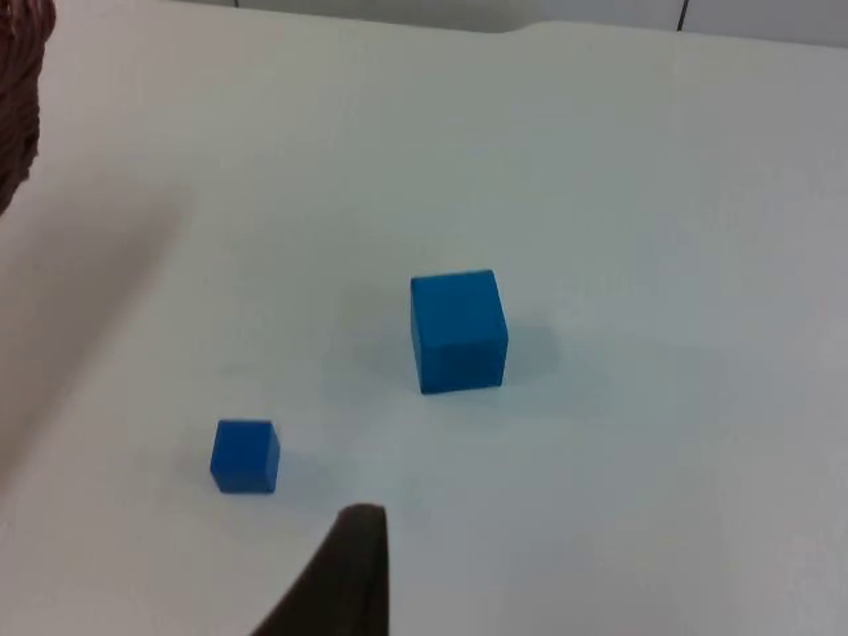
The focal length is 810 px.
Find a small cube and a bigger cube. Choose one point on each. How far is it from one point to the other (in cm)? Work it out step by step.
Small cube: at (245, 457), depth ≈ 41.9 cm
Bigger cube: at (460, 333), depth ≈ 44.1 cm
Gap across the image ≈ 13.0 cm
Depth gap = 44.1 - 41.9 = 2.2 cm
Straight-line distance = sqrt(gap across the image^2 + depth gap^2) = sqrt(13.0^2 + 2.2^2) = 13.2 cm
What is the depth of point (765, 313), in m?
0.51
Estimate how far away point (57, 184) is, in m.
0.59
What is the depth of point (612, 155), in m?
0.60
